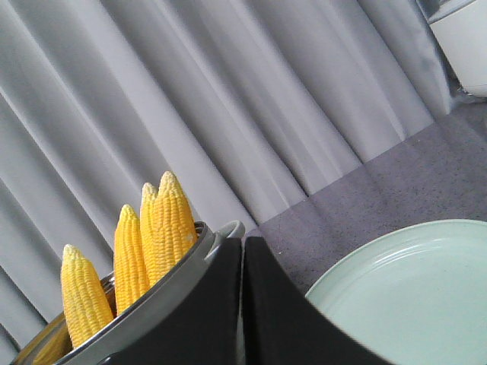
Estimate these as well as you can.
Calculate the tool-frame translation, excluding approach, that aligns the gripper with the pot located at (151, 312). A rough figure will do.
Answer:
7 centimetres left, then 14 centimetres down
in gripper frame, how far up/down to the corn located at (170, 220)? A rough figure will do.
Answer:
12 centimetres down
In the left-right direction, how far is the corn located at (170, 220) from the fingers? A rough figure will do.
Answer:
7 centimetres left
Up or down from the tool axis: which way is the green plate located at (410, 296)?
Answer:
down
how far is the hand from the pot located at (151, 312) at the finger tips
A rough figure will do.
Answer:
about 21 centimetres
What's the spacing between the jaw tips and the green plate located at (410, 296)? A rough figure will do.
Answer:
about 25 centimetres
